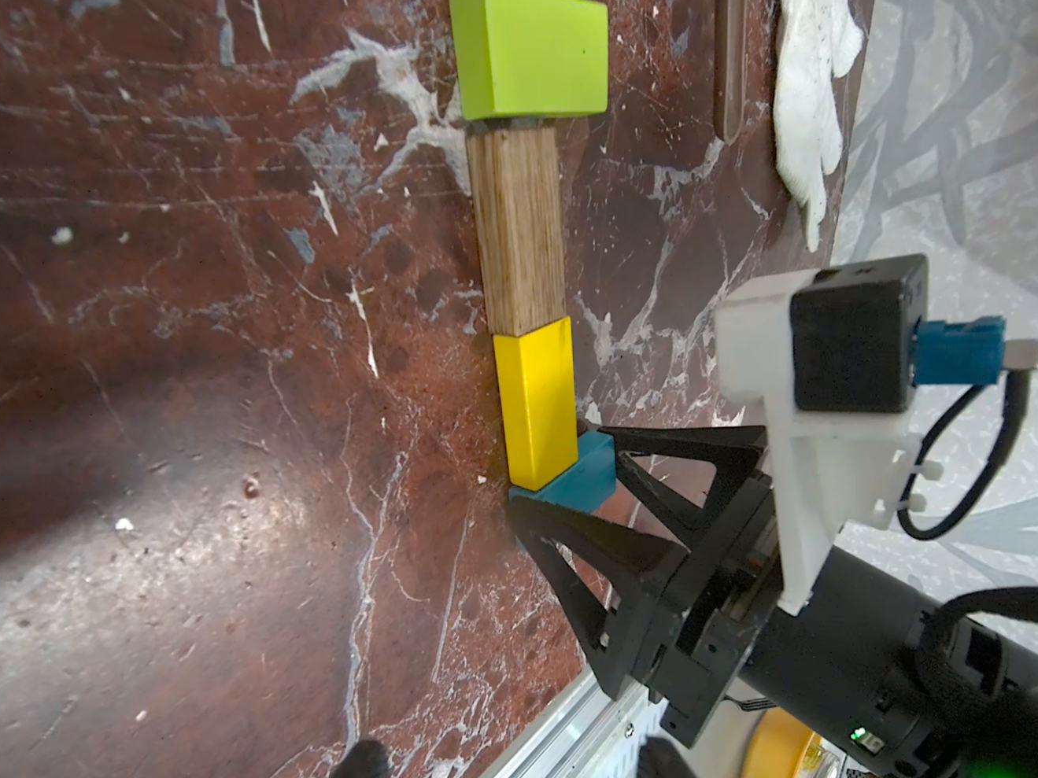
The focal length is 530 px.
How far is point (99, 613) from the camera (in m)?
0.124
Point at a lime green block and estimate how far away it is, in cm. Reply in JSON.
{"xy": [530, 45], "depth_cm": 16.1}
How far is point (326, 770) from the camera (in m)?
0.188
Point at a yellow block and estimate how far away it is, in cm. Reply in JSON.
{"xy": [535, 359], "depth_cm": 19.7}
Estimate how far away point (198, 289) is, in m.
0.124
